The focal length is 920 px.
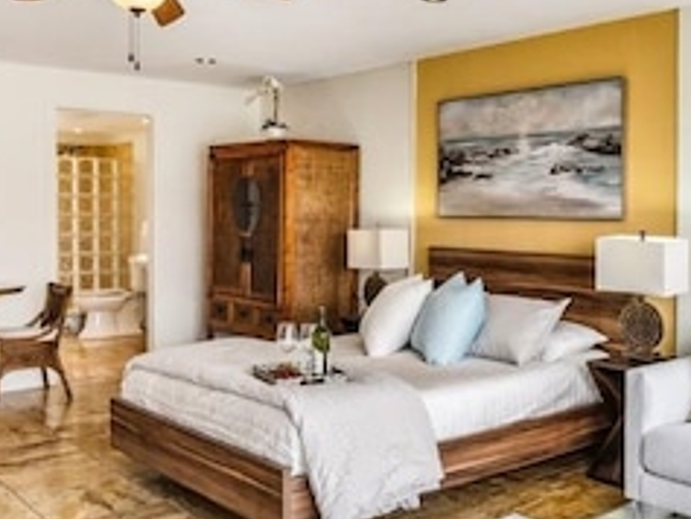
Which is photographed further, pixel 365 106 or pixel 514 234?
pixel 365 106

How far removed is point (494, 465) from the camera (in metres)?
4.23

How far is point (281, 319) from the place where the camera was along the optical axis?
688 cm

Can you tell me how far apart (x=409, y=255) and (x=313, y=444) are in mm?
3053

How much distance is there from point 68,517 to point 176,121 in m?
4.43

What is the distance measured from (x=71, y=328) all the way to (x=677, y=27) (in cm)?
721

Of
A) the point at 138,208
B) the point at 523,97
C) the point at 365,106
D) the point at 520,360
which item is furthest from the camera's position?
the point at 138,208

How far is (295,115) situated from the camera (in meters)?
7.86

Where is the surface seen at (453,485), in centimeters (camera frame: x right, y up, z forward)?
(50, -104, 411)

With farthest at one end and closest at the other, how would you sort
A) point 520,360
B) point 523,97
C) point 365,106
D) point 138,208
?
point 138,208 > point 365,106 > point 523,97 > point 520,360

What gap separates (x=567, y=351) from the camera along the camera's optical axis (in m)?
4.79

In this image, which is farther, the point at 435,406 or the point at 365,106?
the point at 365,106

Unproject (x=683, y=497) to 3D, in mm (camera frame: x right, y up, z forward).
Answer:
(1429, -1002, 3648)

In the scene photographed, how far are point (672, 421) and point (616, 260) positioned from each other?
3.21 feet

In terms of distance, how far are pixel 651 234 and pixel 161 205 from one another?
4343 mm

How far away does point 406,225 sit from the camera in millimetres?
6602

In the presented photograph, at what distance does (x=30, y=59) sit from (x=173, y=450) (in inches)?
151

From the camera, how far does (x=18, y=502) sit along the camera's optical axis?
175 inches

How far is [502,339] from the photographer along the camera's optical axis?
4892 mm

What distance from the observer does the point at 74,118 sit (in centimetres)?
933

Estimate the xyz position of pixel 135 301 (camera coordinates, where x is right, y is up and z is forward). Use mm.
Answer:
(-2317, -517, 10840)

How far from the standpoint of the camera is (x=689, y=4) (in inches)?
185

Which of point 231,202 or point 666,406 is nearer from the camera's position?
point 666,406
